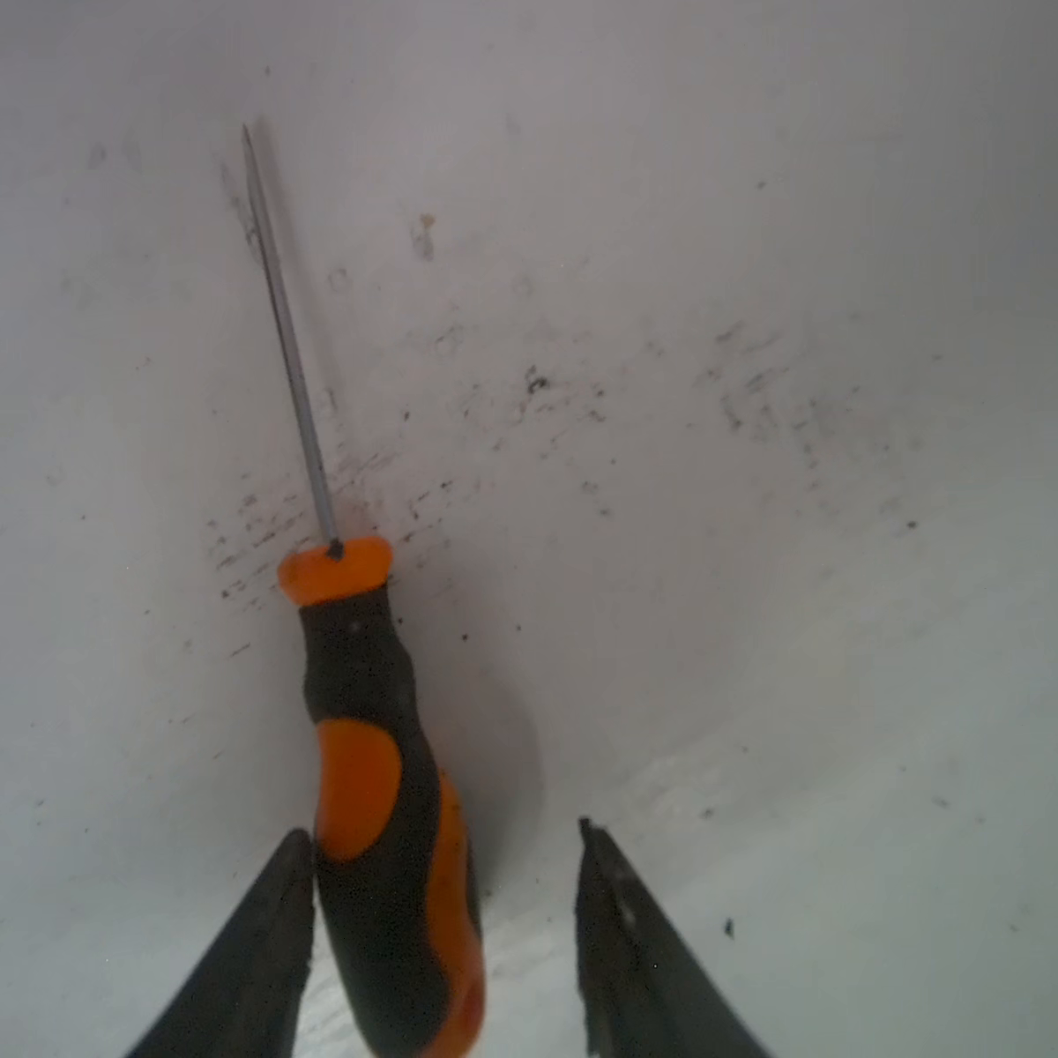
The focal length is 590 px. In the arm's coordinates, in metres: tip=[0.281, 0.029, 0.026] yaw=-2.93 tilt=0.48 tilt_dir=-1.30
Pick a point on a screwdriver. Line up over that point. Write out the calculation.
Screwdriver: at (383, 733)
Where the gripper would land: (442, 858)
Offset right in the image: about -0.009 m
Offset up in the image: about 0.018 m
Image right, in the arm's axes = (cos(yaw), sin(yaw)) = (cos(-2.93), sin(-2.93)) = (-0.978, -0.210)
Image up, in the arm's axes = (-sin(yaw), cos(yaw)) = (0.210, -0.978)
Move = offset right * image right + offset up * image up = -0.009 * (-0.978, -0.210) + 0.018 * (0.210, -0.978) = (0.013, -0.016) m
Target = tip + move = (0.281, 0.029) + (0.013, -0.016) = (0.294, 0.013) m
Distance to move = sqrt(0.013^2 + (-0.016)^2) = 0.021 m
Lined up before the move (within 0.02 m)? 0.021 >= 0.02, so no
